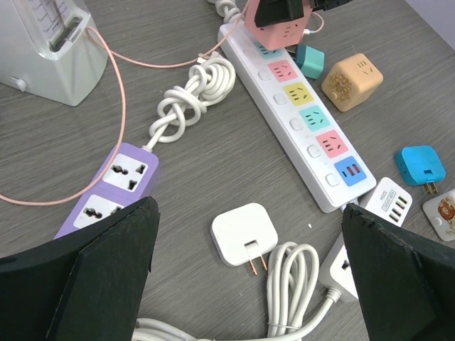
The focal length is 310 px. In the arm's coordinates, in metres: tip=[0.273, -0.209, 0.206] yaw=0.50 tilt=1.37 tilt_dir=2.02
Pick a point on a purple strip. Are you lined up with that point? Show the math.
Purple strip: at (115, 185)
Going straight down, the gripper lands at: (206, 275)
Offset right in the image: about -0.097 m
Offset up in the image: about 0.076 m
Image right, in the arm's axes = (cos(yaw), sin(yaw)) = (cos(0.50), sin(0.50)) = (0.878, 0.479)
Image up, in the arm's axes = (-sin(yaw), cos(yaw)) = (-0.479, 0.878)
Move = offset right * image right + offset up * image up = -0.097 * (0.878, 0.479) + 0.076 * (-0.479, 0.878) = (-0.122, 0.020) m
New position = tip + move = (0.273, -0.209) + (-0.122, 0.020) = (0.151, -0.189) m
Length of the move = sqrt((-0.122)^2 + 0.020^2) = 0.124 m
Lined up (within 0.02 m)? 0.124 >= 0.02, so no
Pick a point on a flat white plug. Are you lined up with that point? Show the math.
Flat white plug: at (243, 230)
Going straight down, the gripper lands at: (206, 275)
Offset right in the image: about 0.035 m
Offset up in the image: about 0.046 m
Image right, in the arm's axes = (cos(yaw), sin(yaw)) = (cos(0.50), sin(0.50)) = (0.878, 0.479)
Image up, in the arm's axes = (-sin(yaw), cos(yaw)) = (-0.479, 0.878)
Move = offset right * image right + offset up * image up = 0.035 * (0.878, 0.479) + 0.046 * (-0.479, 0.878) = (0.009, 0.057) m
New position = tip + move = (0.273, -0.209) + (0.009, 0.057) = (0.282, -0.152) m
Length of the move = sqrt(0.009^2 + 0.057^2) = 0.058 m
Lined up (within 0.02 m)? 0.058 >= 0.02, so no
